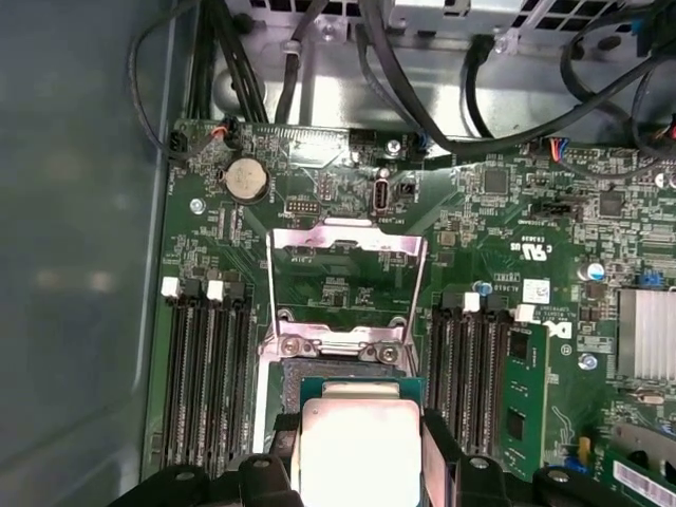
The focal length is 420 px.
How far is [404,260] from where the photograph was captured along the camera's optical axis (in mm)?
204

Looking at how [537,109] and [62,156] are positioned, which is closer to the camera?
[62,156]

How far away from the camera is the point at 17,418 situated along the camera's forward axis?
0.120 metres

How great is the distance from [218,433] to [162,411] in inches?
1.13

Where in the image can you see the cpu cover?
[349,243]

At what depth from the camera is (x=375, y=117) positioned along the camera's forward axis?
22.3 cm

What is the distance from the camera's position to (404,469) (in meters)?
0.146

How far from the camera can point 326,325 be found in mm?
193

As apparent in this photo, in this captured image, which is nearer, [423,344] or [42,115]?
[42,115]

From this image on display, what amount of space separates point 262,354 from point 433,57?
0.180m

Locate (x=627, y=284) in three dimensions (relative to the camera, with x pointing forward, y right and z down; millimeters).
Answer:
(204, 144, 13)

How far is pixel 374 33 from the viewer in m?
0.144

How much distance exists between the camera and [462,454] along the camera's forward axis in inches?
4.61

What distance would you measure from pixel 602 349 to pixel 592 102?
0.117 m

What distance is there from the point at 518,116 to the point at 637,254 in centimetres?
9.2

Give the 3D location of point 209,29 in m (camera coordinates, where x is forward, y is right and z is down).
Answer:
(0.224, -0.068, -0.123)

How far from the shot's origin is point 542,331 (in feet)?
0.563

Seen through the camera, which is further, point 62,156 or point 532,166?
point 532,166
